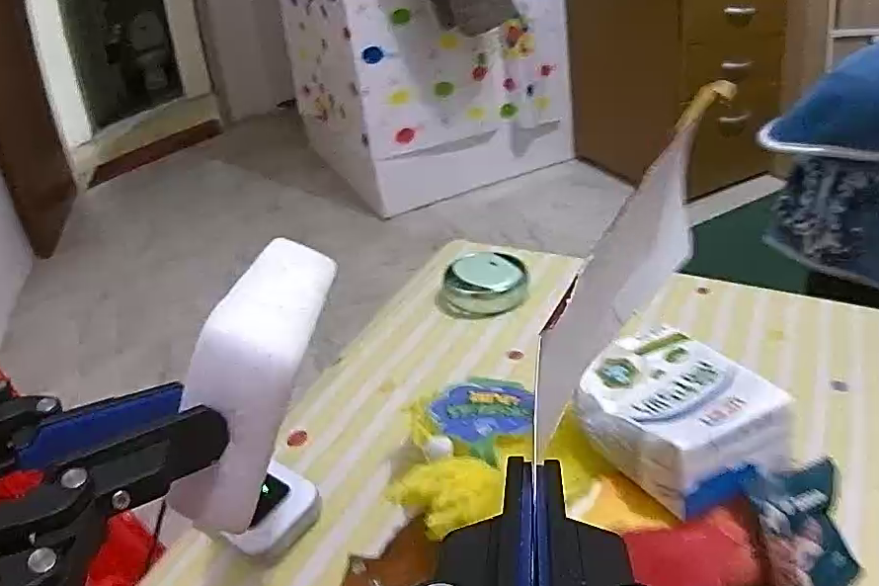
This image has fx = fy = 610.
Prompt: Viewing this image upside down (turned, not mirrored), which side of the yellow wrapper is the tissue pack on, left or right?
Response: left

Prompt: Suppose a robot labels objects in order along a horizontal pass, and the yellow wrapper gets an earlier label than the dark blue packet @ (801, 547). Did it start at the left or right?
Response: left

Prompt: If this photo were mirrored side-to-side, on which side of centre would the tissue pack be: left or right?
Response: left

Prompt: Relative to the dark blue packet @ (801, 547), is the camera's pointing error a rightward one?
Response: no

